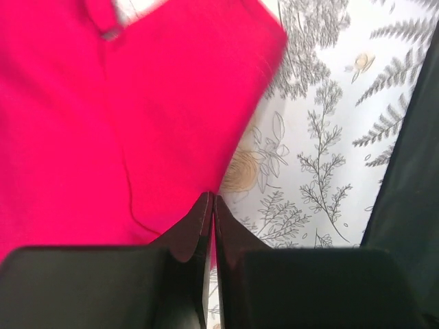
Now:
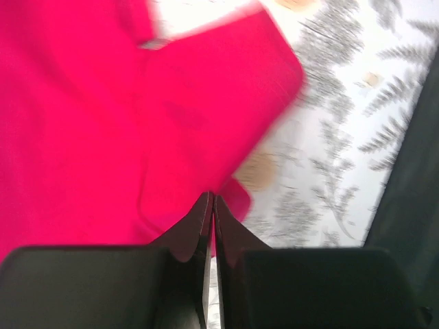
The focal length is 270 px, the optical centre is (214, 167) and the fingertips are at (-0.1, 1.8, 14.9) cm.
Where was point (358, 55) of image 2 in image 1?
[343, 32]
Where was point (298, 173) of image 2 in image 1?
[283, 172]
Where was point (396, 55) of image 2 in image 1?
[386, 32]
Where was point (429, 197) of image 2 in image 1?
[434, 193]
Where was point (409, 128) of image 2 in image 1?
[407, 115]
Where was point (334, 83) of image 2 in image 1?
[317, 67]
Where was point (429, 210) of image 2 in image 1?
[433, 209]
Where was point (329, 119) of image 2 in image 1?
[313, 109]
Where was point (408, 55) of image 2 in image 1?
[401, 32]
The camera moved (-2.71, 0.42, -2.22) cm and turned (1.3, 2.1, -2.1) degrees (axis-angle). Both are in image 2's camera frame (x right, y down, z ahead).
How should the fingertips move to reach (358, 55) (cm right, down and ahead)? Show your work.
Match in image 1: (343, 32)
Lens distortion: small
With the camera's turn undone = (343, 32) rotated by (-1.3, -2.1, 2.1) degrees = (334, 46)
Disparity in x = 334 − 358 = -24 px
Pixels from centre = 334 − 214 = 120 px
Depth = (focal length × move right − pixels from centre × move ahead) / disparity = (270 × (-2.71) − 120 × (-2.22)) / (-24) = (-731.7 − (-266.4)) / (-24) = -465.3 / (-24) = 19.4 cm
Right of the camera ≈ 10.5 cm
Down from the camera ≈ -8.1 cm
Offset = (right, down, depth) − fingertips = (10.5, -8.1, 19.4) − (-0.1, 1.8, 14.9) = (10.6, -9.9, 4.5) cm
Between the fingers? no
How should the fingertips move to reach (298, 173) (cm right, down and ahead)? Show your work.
Match in image 1: (283, 172)
Lens distortion: small
With the camera's turn undone = (283, 172) rotated by (-1.3, -2.1, 2.1) degrees = (272, 180)
Disparity in x = 272 − 298 = -26 px
Pixels from centre = 272 − 214 = 58 px
Depth = (focal length × move right − pixels from centre × move ahead) / disparity = (270 × (-2.71) − 58 × (-2.22)) / (-26) = (-731.7 − (-128.76)) / (-26) = -602.94 / (-26) = 23.2 cm
Right of the camera = (x − centre x) × depth / focal length = (298 − 214) × 23.2 / 270 = 7.2 cm
Down from the camera = (y − centre y) × depth / focal length = (173 − 167) × 23.2 / 270 = 0.5 cm
Offset = (right, down, depth) − fingertips = (7.2, 0.5, 23.2) − (-0.1, 1.8, 14.9) = (7.3, -1.3, 8.3) cm
Between the fingers? no
